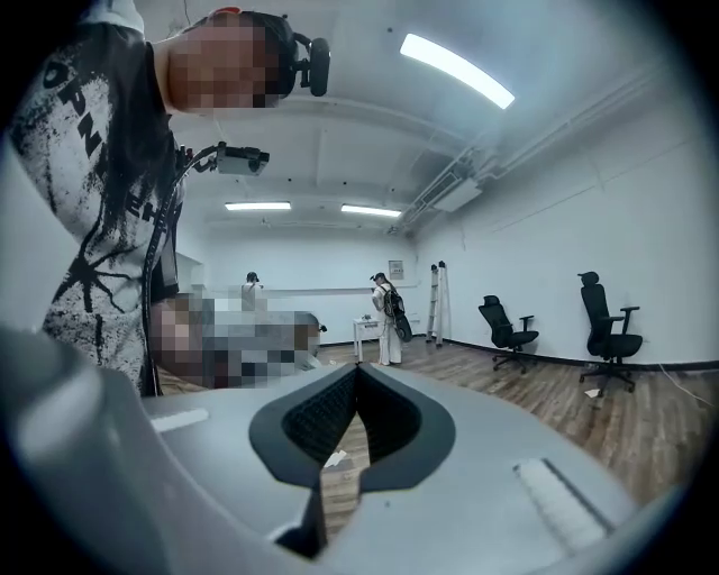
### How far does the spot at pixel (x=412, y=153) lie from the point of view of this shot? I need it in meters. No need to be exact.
around 2.37 meters

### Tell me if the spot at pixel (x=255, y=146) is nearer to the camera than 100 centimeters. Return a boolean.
false

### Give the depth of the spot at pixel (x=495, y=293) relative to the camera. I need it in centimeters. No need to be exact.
around 248 centimeters

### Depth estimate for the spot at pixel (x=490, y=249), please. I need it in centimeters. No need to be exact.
around 257 centimeters

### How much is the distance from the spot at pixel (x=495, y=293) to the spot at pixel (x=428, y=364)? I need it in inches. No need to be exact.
around 66 inches

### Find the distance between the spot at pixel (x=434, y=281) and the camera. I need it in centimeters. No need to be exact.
around 394 centimeters

